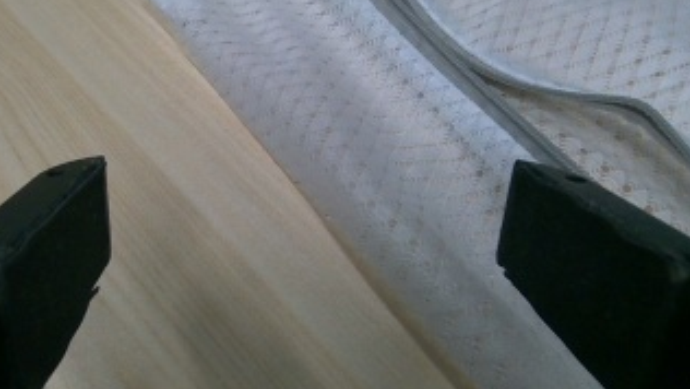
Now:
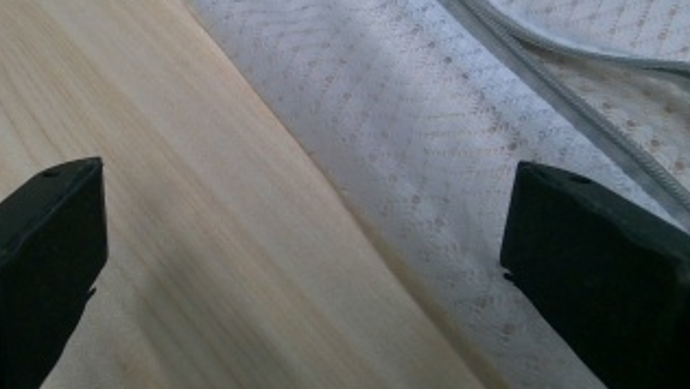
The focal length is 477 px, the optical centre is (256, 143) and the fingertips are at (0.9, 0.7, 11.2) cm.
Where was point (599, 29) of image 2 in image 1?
[555, 65]
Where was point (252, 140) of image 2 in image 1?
[242, 172]
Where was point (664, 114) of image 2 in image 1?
[615, 142]
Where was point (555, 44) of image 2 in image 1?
[515, 80]
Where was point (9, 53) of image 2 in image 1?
[16, 93]
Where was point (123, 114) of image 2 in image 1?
[123, 149]
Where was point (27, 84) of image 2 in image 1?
[33, 121]
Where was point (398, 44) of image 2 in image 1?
[375, 82]
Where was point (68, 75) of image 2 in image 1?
[72, 113]
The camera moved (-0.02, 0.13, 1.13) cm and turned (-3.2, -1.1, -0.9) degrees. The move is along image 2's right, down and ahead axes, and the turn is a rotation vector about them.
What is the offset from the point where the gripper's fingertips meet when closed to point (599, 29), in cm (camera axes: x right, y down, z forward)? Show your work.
In image 1: (555, 65)
Lens distortion: small
With the camera's turn undone = (555, 65) rotated by (3.2, 1.1, 0.9) degrees = (573, 41)
Shift in x = 573 - 599 = -26 px
Pixels from centre = 573 - 256 = 317 px
Depth = (focal length * move right - pixels from centre * move ahead) / shift = (477 * (-0.02) - 317 * 1.13) / (-26) = (-9.54 - 358.21) / (-26) = -367.75 / (-26) = 14.1 cm
Right of the camera = (x - centre x) * depth / focal length = (599 - 256) * 14.1 / 477 = 10.1 cm
Down from the camera = (y - centre y) * depth / focal length = (29 - 143) * 14.1 / 477 = -3.4 cm
Offset = (right, down, depth) - fingertips = (10.1, -3.4, 14.1) - (0.9, 0.7, 11.2) = (9.2, -4.1, 2.9) cm
Would closing now pinch that exact spot? no
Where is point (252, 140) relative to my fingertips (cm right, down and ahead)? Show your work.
In image 1: (242, 172)
Lens distortion: small
With the camera's turn undone = (242, 172) rotated by (3.2, 1.1, 0.9) degrees = (251, 145)
Shift in y = 145 - 140 = 5 px, too small to triangulate
Depth by eye ~ 12.5 cm
Right of the camera = (x - centre x) * depth / focal length = (252 - 256) * 12.5 / 477 = -0.1 cm
Down from the camera = (y - centre y) * depth / focal length = (140 - 143) * 12.5 / 477 = -0.1 cm
Offset = (right, down, depth) - fingertips = (-0.1, -0.1, 12.5) - (0.9, 0.7, 11.2) = (-1.0, -0.8, 1.3) cm
Would closing now pinch that exact spot? maybe
